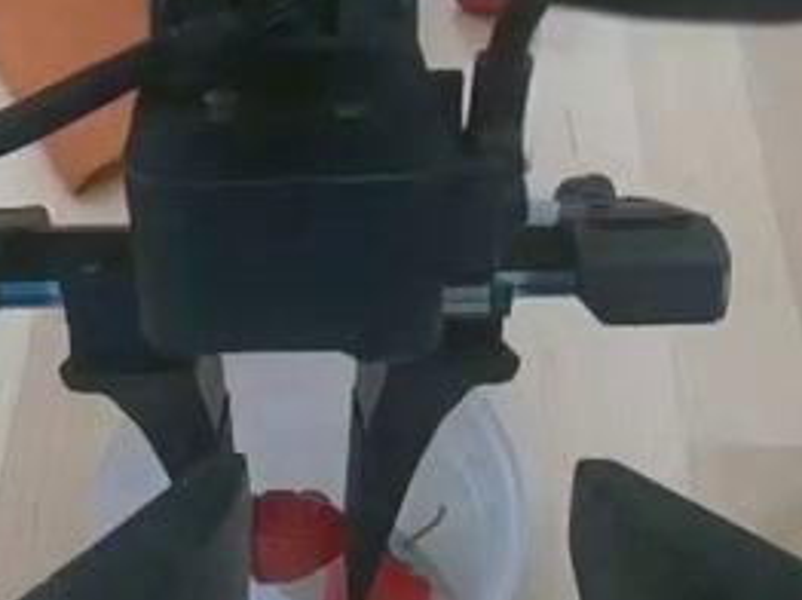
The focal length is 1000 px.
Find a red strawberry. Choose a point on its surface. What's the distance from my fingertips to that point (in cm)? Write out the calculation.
Where the fingertips would meet: pixel (412, 534), depth ≈ 10.9 cm
Red strawberry: pixel (298, 521), depth ≈ 24.6 cm
Ahead = object depth - fingertip depth = 24.6 - 10.9 = 13.7 cm
Right of the fingertips ≈ -1.5 cm
Down from the fingertips ≈ 2.0 cm
Straight-line distance = √(ahead² + right² + down²) = √(13.7² + (-1.5)² + 2.0²) = 13.9 cm
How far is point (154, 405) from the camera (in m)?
0.21
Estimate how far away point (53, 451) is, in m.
0.35
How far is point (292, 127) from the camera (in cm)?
14.5
